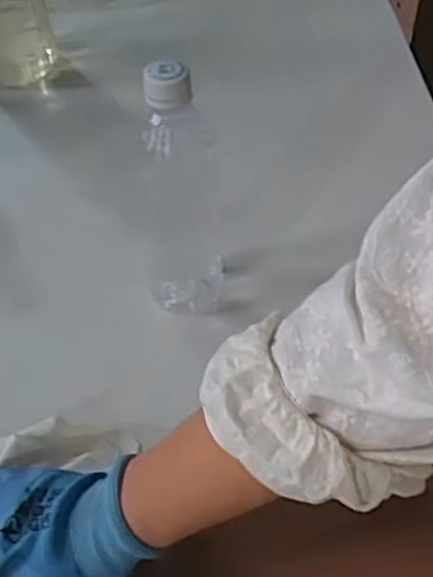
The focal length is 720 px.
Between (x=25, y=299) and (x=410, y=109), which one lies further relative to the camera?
(x=410, y=109)

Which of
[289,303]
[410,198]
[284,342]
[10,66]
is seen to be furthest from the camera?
[10,66]

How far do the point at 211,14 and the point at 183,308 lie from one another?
450mm

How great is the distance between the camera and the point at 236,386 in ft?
1.176

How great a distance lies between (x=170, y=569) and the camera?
1.444ft

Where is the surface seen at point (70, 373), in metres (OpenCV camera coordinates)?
(-0.131, 0.076, 0.635)

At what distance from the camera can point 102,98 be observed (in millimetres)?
838

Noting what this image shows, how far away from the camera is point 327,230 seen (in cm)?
68.8

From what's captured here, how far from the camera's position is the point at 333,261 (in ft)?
2.196

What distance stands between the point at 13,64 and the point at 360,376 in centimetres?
70.8

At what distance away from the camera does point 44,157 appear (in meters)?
0.758

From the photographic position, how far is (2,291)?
647mm

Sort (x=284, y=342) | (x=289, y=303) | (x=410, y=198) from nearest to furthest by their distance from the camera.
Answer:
(x=410, y=198) → (x=284, y=342) → (x=289, y=303)

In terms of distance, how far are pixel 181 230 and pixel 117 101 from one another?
9.00 inches

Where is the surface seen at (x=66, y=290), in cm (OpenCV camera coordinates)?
(-13.5, 0.2, 63.5)

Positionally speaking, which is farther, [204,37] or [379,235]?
[204,37]

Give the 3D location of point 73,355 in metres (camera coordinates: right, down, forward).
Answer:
(-0.129, 0.060, 0.636)

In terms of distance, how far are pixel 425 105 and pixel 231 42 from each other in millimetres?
251

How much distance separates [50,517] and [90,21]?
2.466ft

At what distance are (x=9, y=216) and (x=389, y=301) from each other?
1.566ft

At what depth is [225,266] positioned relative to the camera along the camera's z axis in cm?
64.0

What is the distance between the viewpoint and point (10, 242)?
683 millimetres

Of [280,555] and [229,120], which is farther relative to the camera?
[229,120]
